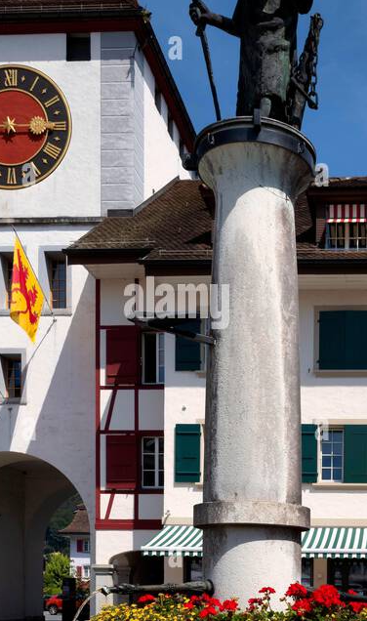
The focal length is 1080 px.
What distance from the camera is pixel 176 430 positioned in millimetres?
26880

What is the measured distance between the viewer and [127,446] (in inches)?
1136

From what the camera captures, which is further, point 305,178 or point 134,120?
point 134,120

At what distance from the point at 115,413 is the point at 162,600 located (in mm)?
19441

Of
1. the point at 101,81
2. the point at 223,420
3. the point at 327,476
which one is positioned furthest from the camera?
the point at 101,81

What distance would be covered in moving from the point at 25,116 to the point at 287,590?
24188 mm

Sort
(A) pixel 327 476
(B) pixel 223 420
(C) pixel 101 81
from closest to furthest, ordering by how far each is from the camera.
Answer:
1. (B) pixel 223 420
2. (A) pixel 327 476
3. (C) pixel 101 81

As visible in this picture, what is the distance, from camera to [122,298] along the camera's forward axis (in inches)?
1150

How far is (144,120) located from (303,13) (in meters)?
22.2

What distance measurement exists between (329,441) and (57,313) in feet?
28.6

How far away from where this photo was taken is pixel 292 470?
32.5 ft

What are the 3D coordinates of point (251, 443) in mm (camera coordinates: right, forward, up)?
(618, 9811, -1214)

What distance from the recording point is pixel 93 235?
29.4 meters

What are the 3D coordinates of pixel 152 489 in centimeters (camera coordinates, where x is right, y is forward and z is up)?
(-81, 2839, -473)

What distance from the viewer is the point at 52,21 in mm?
31651

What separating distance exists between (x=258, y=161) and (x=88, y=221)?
68.5 ft

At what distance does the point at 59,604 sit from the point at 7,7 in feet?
81.9

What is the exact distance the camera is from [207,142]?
10629 millimetres

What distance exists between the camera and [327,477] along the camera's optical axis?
26519 millimetres

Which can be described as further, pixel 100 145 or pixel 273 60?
pixel 100 145

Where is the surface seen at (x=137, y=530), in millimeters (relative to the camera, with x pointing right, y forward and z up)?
(-1225, 28383, -5818)

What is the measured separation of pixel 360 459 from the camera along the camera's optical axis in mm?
26229

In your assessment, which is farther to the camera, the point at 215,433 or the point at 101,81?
the point at 101,81
